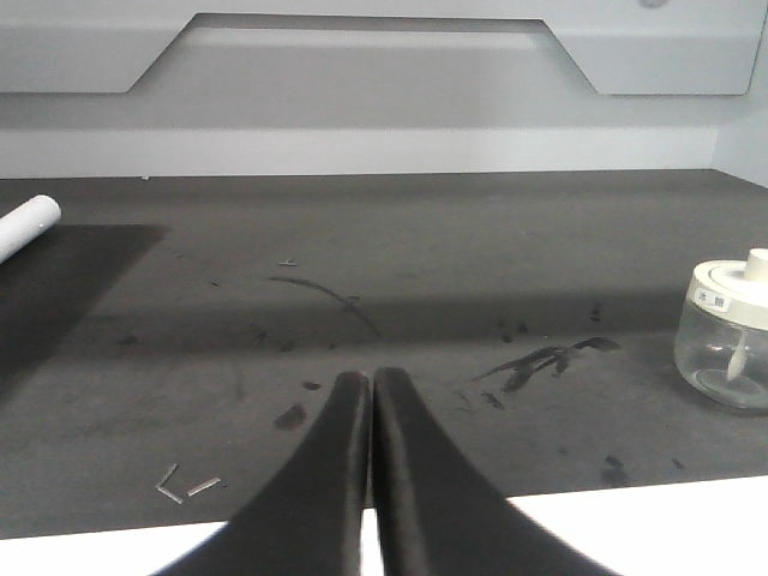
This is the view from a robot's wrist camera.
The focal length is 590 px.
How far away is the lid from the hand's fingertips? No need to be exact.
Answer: 36 cm
